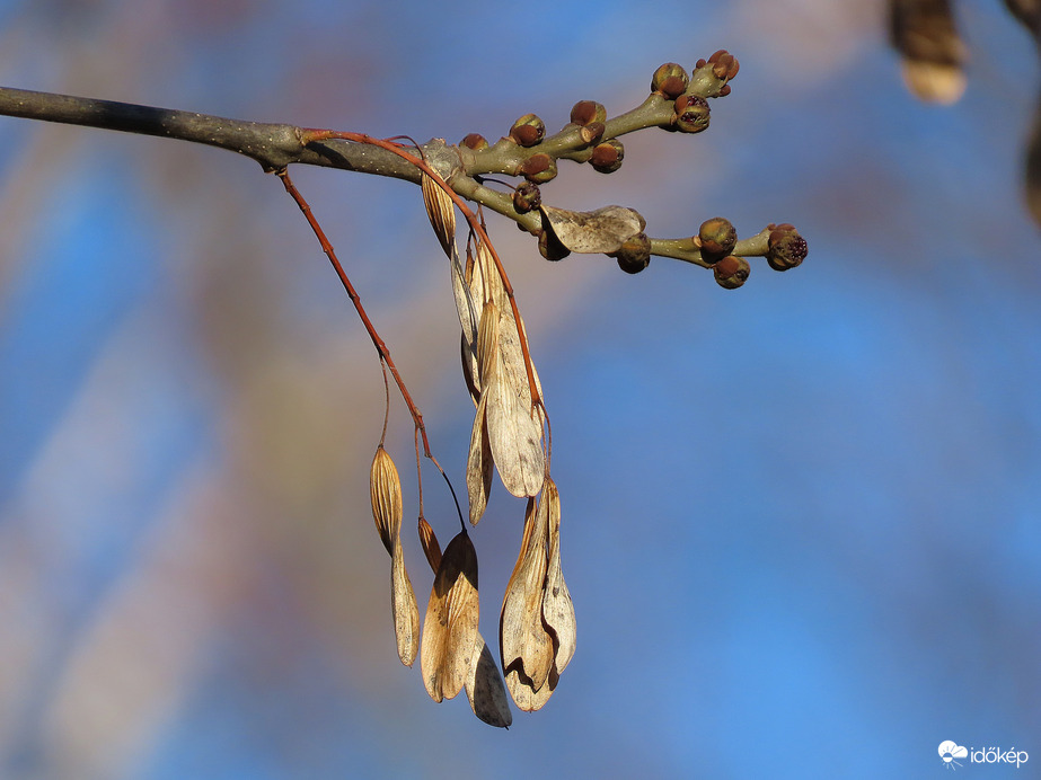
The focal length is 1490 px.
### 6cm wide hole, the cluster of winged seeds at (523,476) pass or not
Yes.

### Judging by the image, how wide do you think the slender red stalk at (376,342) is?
0.2cm or so.

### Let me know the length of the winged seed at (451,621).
Probably 3.0cm.

